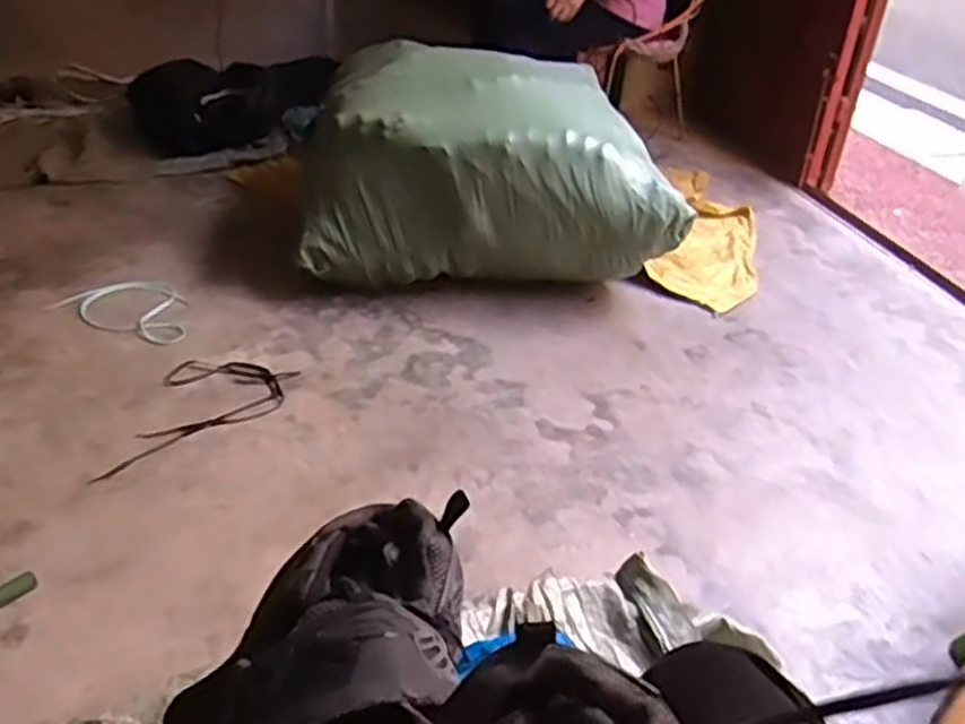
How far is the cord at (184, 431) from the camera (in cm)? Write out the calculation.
Endpoints: (89, 481), (281, 404)
Real span ≈ 33.3 cm
Span in the image = √((281 - 89)² + (481 - 404)²) = 207 px
Focal length ≈ 860 px
Distance from the camera = focal length · real span / span in the image = 860 · 33.3 / 207 = 138.3 cm
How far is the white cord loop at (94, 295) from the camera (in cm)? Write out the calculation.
Endpoints: (53, 304), (185, 338)
Real span ≈ 26.3 cm
Span in the image = √((185 - 53)² + (338 - 304)²) = 136 px
Distance from the camera = focal length · real span / span in the image = 860 · 26.3 / 136 = 166.3 cm
